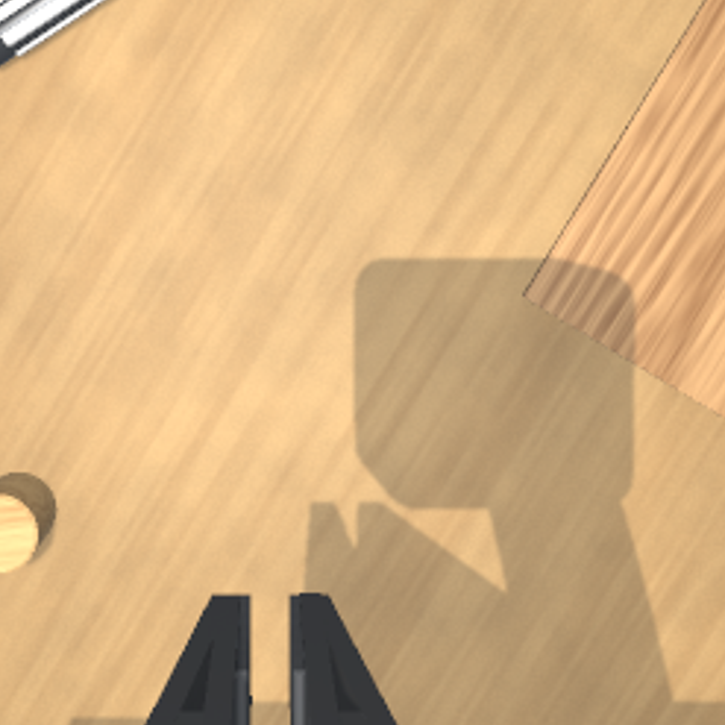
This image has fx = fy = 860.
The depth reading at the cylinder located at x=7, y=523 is 9.1 in.
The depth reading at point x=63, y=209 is 9.4 in.
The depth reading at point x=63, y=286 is 9.6 in.
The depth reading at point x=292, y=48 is 9.4 in.
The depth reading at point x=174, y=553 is 10.3 in.
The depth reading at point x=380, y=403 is 10.2 in.
